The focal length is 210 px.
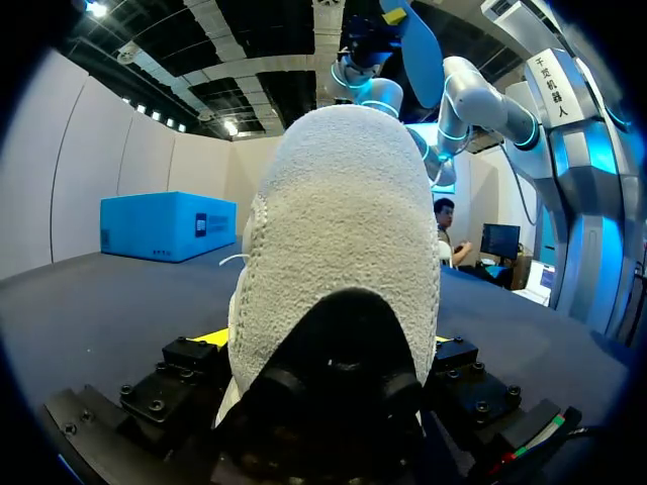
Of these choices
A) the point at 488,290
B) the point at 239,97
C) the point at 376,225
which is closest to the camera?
the point at 376,225

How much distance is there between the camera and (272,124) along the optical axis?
16.794 feet

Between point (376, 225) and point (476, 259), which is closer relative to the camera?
point (376, 225)

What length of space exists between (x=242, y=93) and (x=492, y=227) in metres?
5.70

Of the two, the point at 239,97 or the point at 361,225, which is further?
the point at 239,97

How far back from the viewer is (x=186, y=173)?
210.0cm

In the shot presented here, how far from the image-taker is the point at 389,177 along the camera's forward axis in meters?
0.06

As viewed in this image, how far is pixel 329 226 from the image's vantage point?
6.0 cm

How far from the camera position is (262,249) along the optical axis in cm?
6.0

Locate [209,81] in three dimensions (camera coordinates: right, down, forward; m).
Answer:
(-2.496, -3.712, 3.188)

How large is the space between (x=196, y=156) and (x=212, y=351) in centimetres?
281.9

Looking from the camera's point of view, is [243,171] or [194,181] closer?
[194,181]

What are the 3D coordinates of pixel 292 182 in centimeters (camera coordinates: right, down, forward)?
(-0.9, -2.0, 6.4)

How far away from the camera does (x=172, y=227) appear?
1.119ft

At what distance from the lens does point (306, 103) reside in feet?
15.11

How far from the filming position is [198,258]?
16.38 inches

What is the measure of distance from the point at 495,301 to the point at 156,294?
1.555 ft

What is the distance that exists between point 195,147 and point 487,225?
3.70 metres

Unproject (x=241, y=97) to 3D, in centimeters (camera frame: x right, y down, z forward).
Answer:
(-201.2, -375.4, 410.5)

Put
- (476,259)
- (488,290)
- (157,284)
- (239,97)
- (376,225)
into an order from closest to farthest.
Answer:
1. (376,225)
2. (157,284)
3. (488,290)
4. (476,259)
5. (239,97)

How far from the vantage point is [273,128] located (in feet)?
17.22

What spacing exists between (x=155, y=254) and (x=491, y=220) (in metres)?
3.23

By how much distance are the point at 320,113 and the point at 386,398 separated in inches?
3.77
